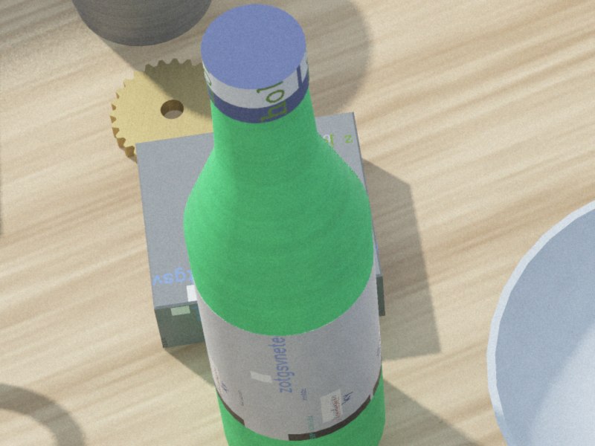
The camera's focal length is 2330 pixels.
Camera-wise, point [181, 59] or the bottle seen at [281, 250], which is closer? the bottle seen at [281, 250]
In this picture, how far from the camera is point [243, 257]? ~716 mm
How far is point [210, 412] to point [181, 59]? ~162 mm
Along the viewing direction, how far away is point [206, 119]? ~921 mm
Point [210, 412]: more than 1200 mm from the lens or not? nope
